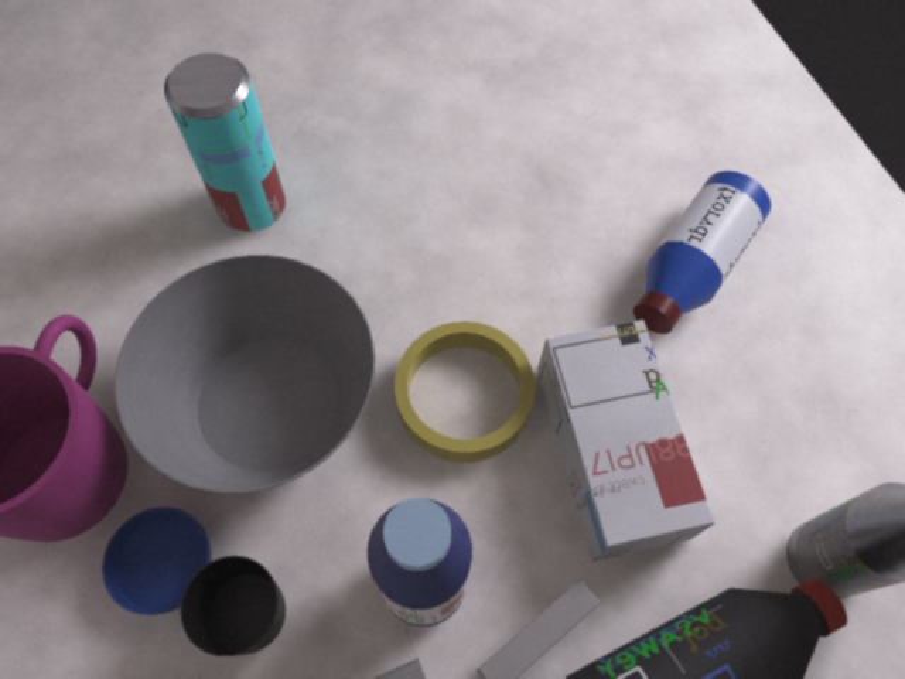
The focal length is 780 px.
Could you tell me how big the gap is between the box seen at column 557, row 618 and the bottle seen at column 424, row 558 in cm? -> about 3.3 cm
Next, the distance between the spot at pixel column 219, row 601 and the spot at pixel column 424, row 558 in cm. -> about 19.8 cm
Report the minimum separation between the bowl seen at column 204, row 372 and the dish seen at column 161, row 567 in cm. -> about 2.7 cm
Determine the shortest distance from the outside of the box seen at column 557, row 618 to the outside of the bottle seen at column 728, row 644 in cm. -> about 1.6 cm
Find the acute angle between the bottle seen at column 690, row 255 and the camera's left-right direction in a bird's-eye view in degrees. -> about 54 degrees
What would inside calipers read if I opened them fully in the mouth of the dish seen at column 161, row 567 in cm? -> about 6.1 cm
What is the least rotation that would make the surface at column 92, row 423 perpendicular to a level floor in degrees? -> about 2 degrees
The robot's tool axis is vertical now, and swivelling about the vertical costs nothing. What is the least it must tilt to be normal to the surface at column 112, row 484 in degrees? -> about 84 degrees
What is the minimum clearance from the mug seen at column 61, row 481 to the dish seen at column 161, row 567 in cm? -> about 1.8 cm
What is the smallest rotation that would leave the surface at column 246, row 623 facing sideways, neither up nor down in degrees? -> about 90 degrees
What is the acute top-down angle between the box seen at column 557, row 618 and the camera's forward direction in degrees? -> about 50 degrees
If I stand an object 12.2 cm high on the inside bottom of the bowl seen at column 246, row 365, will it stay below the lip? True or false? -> false
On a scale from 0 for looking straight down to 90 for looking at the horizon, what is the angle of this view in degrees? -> about 25 degrees
